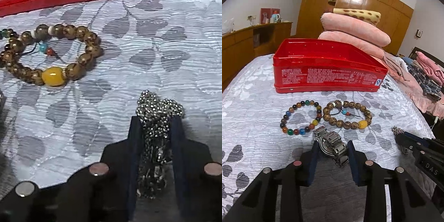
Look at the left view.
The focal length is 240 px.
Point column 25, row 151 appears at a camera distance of 14.6 centimetres.
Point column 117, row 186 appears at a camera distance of 7.8 centimetres.
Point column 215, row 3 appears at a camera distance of 16.7 centimetres.
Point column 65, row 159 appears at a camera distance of 13.7 centimetres.
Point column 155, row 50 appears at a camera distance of 15.9 centimetres.
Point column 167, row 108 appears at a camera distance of 12.9 centimetres.
